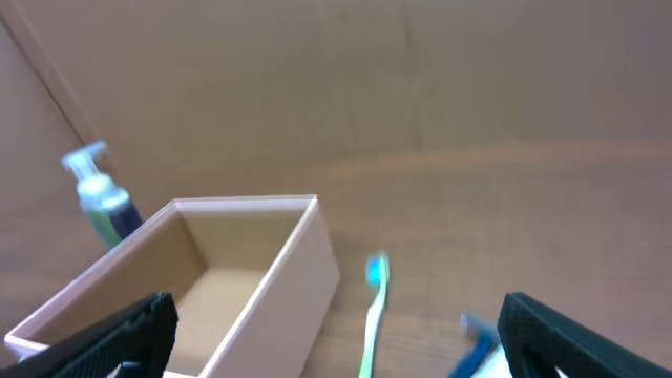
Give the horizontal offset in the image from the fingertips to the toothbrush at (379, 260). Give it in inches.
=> right: 2.0
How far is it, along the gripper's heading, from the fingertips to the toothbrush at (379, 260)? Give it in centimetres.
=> 24.2
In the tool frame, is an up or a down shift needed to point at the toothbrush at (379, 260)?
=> down
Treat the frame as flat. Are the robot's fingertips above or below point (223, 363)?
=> above
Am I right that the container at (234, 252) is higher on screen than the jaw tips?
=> yes
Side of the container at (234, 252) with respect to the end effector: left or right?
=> left
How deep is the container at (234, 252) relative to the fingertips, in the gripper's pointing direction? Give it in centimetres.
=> 26.5
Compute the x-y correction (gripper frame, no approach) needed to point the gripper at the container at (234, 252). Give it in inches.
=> left: 4.7, then down: 6.6
